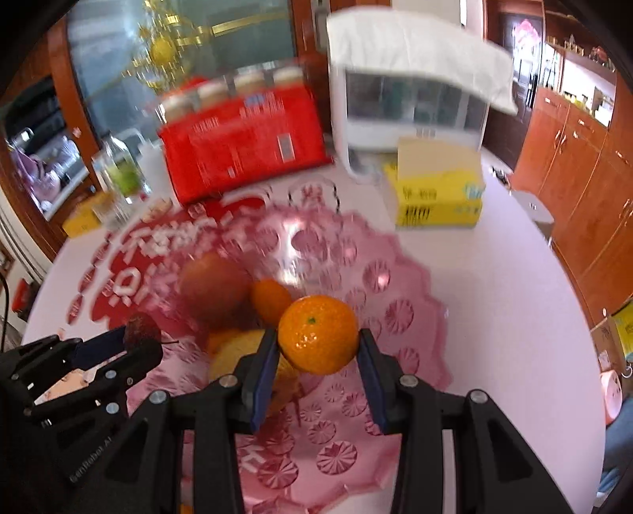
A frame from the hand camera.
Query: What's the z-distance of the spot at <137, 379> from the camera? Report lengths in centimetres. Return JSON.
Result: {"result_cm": 10.1}
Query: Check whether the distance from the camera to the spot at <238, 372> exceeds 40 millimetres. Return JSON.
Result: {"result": true}
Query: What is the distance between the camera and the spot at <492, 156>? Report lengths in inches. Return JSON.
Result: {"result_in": 79.2}
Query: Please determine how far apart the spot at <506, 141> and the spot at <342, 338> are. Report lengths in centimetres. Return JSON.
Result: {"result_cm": 304.3}
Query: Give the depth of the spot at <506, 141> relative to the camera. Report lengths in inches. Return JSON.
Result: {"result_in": 69.2}
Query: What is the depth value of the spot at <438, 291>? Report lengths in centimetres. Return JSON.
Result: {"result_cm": 24.9}
